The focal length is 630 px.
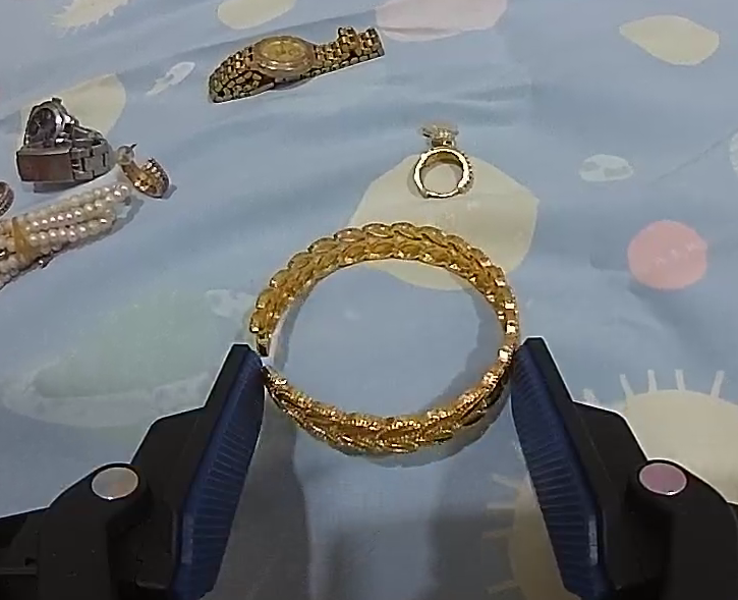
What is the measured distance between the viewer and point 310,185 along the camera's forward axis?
17.5cm

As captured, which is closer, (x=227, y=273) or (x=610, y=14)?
(x=227, y=273)

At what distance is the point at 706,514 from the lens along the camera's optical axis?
0.072 metres

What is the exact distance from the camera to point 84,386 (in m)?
0.152

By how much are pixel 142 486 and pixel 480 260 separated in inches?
3.69

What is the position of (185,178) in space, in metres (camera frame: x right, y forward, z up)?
(-0.057, 0.187, 0.036)

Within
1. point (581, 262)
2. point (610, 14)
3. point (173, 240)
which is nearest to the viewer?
point (581, 262)

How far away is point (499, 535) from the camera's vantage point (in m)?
0.116

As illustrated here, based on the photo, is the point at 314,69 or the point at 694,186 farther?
the point at 314,69

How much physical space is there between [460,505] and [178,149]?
0.464 ft

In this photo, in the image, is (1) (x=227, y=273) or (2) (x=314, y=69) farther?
(2) (x=314, y=69)

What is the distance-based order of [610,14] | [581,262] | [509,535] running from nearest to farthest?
1. [509,535]
2. [581,262]
3. [610,14]

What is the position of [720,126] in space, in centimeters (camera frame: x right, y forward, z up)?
(10.2, 15.8, 4.7)

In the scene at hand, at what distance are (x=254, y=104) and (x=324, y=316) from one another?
88mm

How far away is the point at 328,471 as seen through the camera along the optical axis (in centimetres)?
13.0

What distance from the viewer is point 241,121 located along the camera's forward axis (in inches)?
7.73

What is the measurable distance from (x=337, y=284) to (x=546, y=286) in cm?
5.0

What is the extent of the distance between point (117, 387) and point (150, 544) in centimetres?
8.5

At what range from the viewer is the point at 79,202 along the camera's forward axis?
0.599ft

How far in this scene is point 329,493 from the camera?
5.01 inches

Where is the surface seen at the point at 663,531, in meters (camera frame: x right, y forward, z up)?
(0.038, 0.072, -0.031)

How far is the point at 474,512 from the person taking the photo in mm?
119

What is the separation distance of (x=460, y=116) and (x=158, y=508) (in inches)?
5.54
